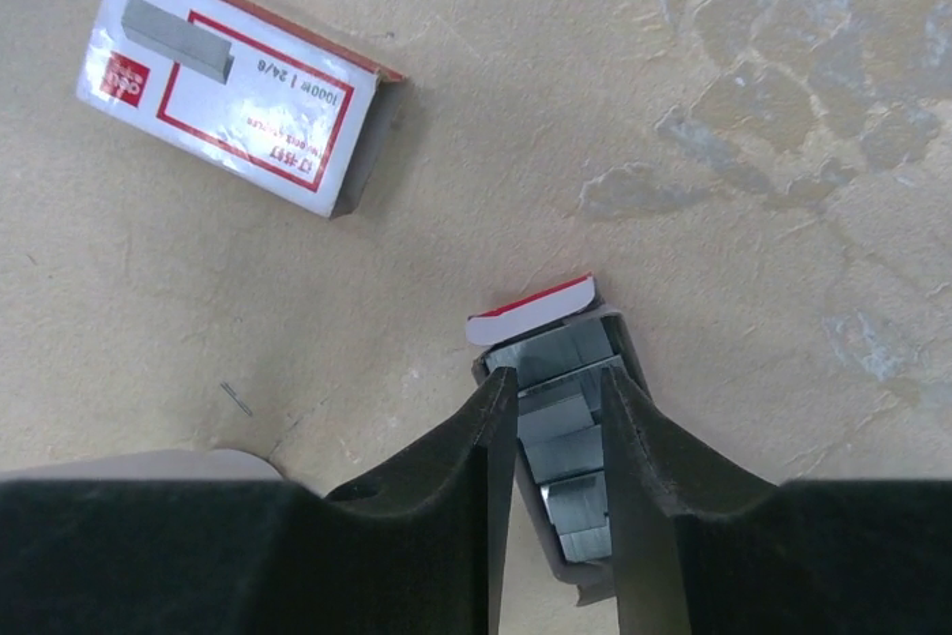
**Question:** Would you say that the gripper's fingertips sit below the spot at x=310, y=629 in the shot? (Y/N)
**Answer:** N

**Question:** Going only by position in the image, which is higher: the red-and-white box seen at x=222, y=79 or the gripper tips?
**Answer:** the red-and-white box seen at x=222, y=79

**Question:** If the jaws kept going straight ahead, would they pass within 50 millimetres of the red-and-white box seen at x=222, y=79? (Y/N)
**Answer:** N

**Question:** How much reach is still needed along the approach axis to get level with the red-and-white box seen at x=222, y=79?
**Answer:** about 5.0 centimetres

